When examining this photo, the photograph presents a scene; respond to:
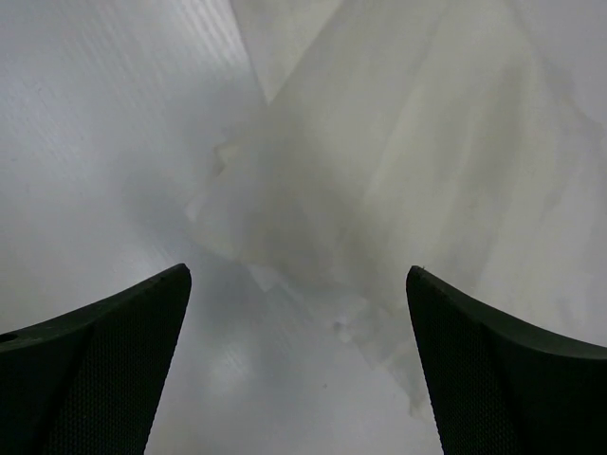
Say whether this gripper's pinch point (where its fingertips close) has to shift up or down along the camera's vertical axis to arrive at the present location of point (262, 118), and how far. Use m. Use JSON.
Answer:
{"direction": "up", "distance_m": 0.087}

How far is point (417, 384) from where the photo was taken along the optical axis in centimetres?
34.8

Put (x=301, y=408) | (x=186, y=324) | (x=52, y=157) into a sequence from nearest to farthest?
(x=52, y=157) → (x=186, y=324) → (x=301, y=408)

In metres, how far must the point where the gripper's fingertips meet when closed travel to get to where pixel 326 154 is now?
0.124

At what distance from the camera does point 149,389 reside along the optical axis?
0.112 meters

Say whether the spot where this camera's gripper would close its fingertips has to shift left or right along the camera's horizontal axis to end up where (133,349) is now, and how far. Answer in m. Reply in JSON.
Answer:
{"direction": "left", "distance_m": 0.043}

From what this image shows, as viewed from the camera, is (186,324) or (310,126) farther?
(186,324)

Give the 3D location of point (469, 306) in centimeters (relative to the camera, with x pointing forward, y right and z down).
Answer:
(9.9, 4.2, 2.2)

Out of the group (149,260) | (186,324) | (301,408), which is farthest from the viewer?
(301,408)

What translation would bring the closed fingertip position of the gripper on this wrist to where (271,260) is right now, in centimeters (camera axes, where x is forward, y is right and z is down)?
(12.3, -2.4, 0.7)

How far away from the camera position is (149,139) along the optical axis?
229 millimetres

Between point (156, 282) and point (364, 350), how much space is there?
239 millimetres

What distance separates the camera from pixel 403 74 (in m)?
0.246

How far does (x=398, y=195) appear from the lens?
0.275 m

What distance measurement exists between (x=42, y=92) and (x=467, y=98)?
10.56 inches

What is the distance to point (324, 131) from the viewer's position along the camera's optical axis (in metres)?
0.247

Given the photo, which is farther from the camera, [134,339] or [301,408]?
[301,408]

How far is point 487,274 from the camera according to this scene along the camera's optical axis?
31.2 cm

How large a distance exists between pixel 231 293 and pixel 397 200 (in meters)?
0.141

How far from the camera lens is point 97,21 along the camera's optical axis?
20.3cm

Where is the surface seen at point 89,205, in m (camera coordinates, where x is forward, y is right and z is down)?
(0.235, -0.142, -0.013)

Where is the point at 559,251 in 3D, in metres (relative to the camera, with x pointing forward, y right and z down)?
(0.326, 0.219, 0.024)

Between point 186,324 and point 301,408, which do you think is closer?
point 186,324

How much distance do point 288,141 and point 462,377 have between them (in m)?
0.186

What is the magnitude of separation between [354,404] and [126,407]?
0.283 m

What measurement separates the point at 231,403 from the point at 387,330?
0.145 meters

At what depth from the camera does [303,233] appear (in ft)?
0.881
